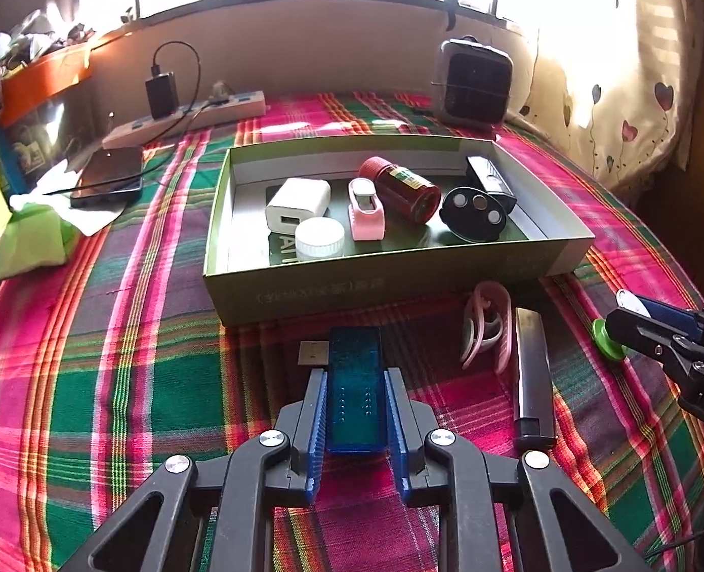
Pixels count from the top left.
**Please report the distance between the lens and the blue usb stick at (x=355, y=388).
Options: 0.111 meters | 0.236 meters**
0.111 meters

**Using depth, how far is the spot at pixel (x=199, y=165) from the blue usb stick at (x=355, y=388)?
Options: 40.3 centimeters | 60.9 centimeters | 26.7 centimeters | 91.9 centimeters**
26.7 centimeters

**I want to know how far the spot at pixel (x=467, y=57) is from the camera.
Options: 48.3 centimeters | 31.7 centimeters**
31.7 centimeters

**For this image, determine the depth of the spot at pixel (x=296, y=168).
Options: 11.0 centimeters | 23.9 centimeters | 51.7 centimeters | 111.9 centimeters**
23.9 centimeters

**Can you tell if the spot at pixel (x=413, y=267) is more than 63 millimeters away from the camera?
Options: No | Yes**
Yes

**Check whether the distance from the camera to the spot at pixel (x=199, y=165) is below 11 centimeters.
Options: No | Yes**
No

